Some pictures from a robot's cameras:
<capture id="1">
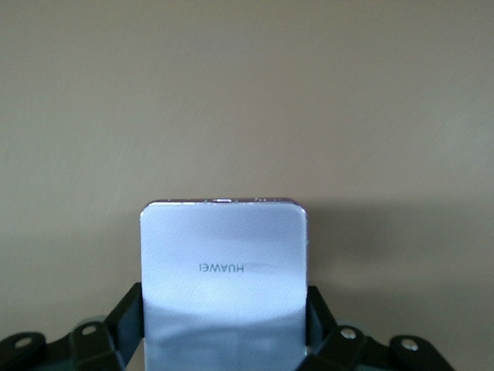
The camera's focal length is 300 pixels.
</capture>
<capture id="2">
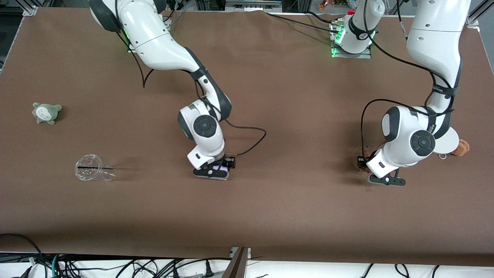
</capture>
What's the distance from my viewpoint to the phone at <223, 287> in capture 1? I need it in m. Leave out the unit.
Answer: 0.128
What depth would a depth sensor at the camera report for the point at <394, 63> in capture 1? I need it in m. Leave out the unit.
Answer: 0.170
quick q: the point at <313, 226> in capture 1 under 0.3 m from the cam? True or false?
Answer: true
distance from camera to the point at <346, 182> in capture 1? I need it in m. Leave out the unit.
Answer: 0.168
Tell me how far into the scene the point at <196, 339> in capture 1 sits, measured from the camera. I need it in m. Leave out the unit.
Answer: 0.128
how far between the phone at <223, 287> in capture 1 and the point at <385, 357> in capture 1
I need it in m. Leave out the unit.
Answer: 0.065
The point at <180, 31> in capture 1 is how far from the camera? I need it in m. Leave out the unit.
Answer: 0.174
